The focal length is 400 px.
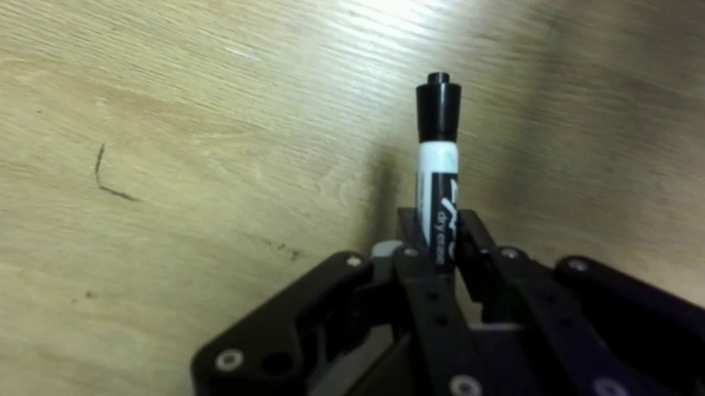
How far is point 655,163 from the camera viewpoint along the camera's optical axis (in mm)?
274

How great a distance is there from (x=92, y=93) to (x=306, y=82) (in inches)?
5.36

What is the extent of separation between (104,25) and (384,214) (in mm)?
213

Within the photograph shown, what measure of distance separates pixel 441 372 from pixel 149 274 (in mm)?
255

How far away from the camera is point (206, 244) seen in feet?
0.894

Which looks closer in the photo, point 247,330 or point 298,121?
point 247,330

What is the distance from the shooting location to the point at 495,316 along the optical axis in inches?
4.91

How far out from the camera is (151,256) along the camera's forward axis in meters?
0.273

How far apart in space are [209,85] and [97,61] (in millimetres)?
70

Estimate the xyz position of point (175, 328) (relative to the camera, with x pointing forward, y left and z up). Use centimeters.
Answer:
(28.0, 12.5, -9.0)

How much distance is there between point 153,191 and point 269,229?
7.9cm

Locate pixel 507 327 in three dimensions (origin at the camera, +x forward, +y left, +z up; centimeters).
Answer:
(10.0, -3.8, -3.2)

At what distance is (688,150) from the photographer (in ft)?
0.894

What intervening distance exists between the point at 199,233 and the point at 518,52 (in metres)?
0.241

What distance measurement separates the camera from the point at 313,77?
0.852 ft

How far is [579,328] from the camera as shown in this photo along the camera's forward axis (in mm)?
88

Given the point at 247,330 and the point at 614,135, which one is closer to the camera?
the point at 247,330

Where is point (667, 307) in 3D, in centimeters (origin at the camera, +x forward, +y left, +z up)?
(10.1, -7.8, -2.7)

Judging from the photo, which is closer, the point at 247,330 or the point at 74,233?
the point at 247,330

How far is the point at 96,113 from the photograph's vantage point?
25.9 cm

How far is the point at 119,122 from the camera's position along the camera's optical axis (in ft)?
0.853
